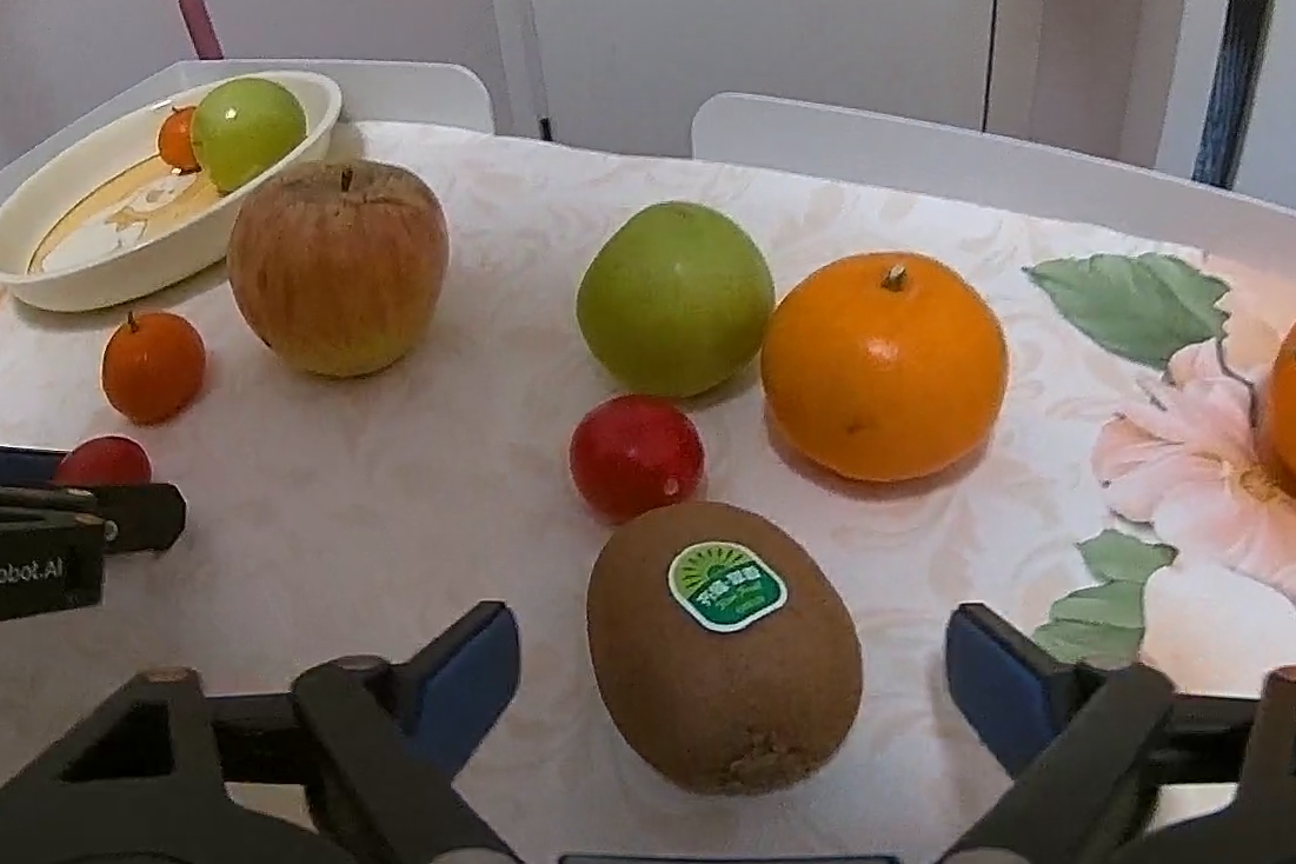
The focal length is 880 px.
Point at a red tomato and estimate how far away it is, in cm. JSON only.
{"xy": [632, 447], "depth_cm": 20.2}
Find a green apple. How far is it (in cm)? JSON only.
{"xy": [678, 293], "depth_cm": 21.9}
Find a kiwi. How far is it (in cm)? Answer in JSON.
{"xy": [724, 644], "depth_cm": 14.6}
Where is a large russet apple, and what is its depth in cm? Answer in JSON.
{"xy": [338, 251], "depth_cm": 22.3}
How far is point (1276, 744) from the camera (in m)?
0.069
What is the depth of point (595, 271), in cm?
23.3
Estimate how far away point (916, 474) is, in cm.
20.4
